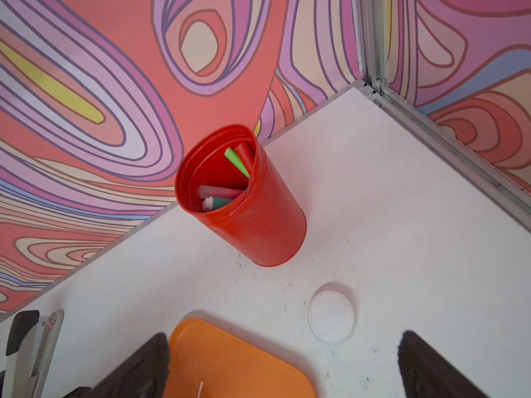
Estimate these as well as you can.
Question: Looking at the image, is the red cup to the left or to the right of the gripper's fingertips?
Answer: Left

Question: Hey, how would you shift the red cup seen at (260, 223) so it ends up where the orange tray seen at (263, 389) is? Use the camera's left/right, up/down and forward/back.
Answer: 0.1in right, 7.1in down and 0.6in forward

